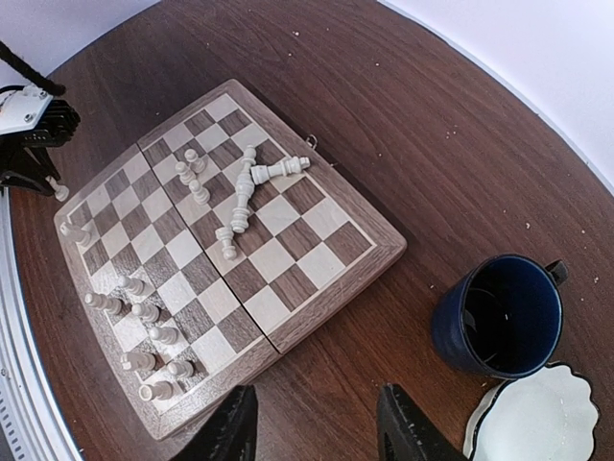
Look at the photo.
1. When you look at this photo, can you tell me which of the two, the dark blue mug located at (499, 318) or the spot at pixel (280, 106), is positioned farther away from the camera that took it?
The spot at pixel (280, 106).
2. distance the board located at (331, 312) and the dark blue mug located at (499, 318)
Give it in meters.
0.156 meters.
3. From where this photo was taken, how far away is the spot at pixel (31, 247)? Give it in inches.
12.8 inches.
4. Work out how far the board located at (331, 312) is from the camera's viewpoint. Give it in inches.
10.1 inches.
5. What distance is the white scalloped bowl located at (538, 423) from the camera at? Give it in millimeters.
212 millimeters.
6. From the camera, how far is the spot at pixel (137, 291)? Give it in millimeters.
267 millimeters.
